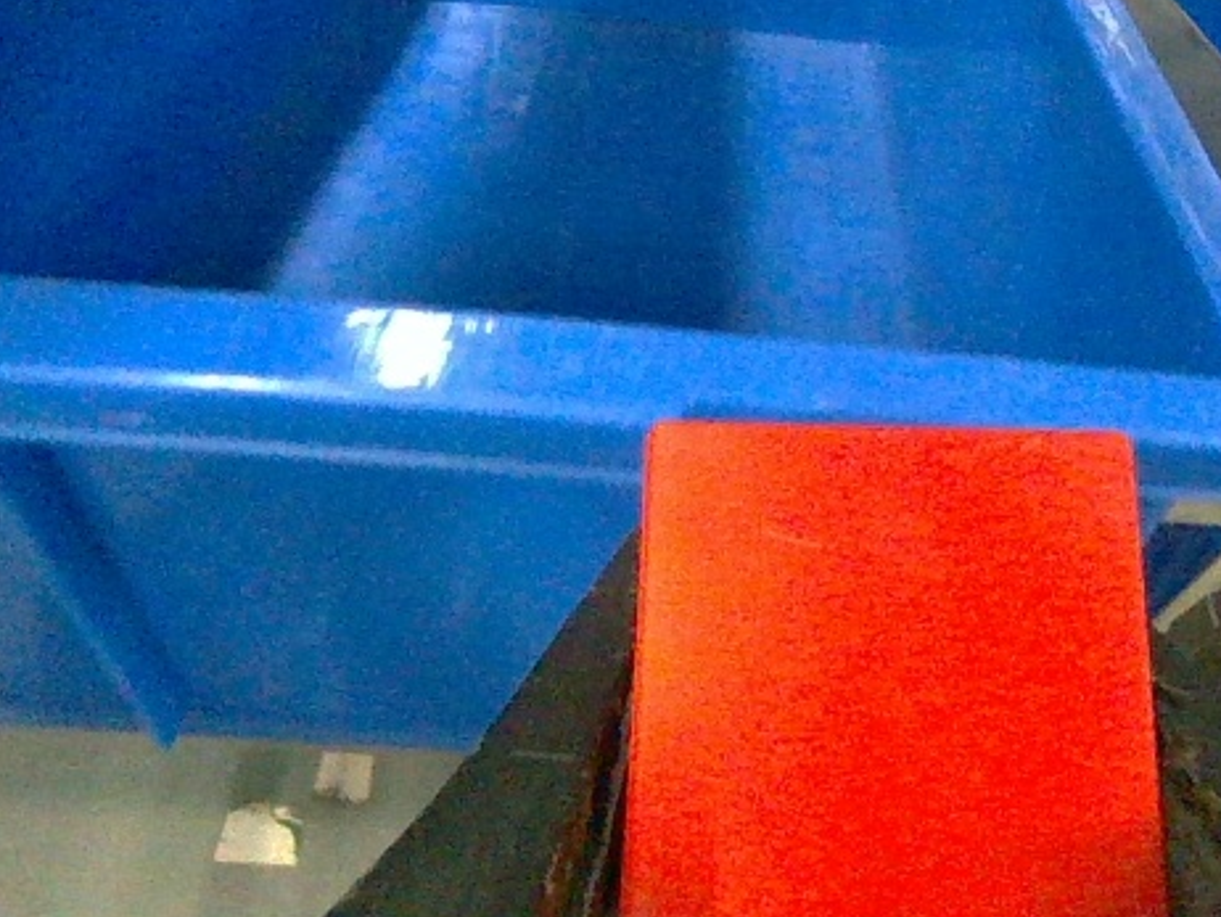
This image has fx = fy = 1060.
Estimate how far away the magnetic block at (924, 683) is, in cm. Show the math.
Real size ~ 3.5 cm
Opposite edges: (632, 683), (1150, 683)
Apparent size = 1150 - 632 = 518 px
Depth = focal length * real size / apparent size = 1060 * 3.5 / 518 = 7.2 cm
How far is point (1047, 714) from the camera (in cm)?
6.9
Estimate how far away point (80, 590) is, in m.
0.210
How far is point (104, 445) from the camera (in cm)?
18.4
